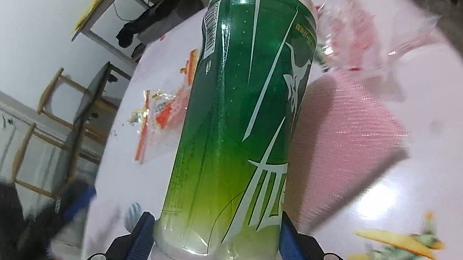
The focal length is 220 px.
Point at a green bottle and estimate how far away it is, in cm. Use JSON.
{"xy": [217, 227], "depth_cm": 8.7}
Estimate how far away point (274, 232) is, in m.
0.094
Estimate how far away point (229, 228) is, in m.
0.087
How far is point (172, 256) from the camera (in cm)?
8.9
